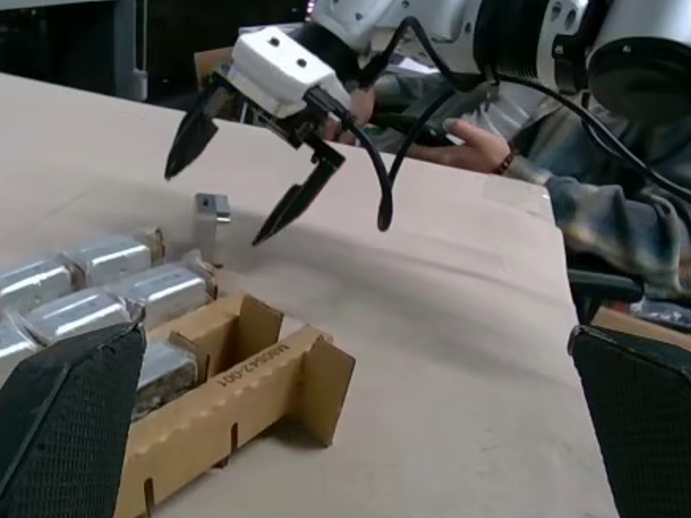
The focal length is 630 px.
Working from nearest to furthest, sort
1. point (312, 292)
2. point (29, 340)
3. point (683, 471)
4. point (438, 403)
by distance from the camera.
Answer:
point (683, 471) < point (29, 340) < point (438, 403) < point (312, 292)

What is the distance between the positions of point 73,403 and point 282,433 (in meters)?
0.235

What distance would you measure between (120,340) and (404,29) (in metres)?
0.344

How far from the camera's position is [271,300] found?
402mm

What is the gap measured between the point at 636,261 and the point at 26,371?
0.847 meters

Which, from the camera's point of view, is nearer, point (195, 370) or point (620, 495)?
point (620, 495)

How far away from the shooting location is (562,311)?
0.454 metres

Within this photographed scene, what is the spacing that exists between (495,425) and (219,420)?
5.99 inches

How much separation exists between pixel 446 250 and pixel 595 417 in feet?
1.402

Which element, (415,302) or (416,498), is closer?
(416,498)

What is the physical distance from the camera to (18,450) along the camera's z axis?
0.059 meters

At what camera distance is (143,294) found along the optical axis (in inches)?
11.39

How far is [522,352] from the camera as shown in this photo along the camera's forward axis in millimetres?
398

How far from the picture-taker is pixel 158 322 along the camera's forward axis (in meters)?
0.289

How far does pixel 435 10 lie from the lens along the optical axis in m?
0.386

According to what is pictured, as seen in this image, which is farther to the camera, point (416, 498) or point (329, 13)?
point (329, 13)

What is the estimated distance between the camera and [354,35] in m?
0.393

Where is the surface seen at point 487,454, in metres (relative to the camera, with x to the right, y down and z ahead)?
(0.070, 0.096, 0.308)

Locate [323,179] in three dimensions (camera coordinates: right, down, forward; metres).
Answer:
(-0.015, -0.051, 0.406)

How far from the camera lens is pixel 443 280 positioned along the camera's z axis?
1.543 ft

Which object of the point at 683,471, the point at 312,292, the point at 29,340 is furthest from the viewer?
the point at 312,292

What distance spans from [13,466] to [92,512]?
2.3 centimetres

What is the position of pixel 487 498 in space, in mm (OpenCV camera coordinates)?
(64, 108, 282)
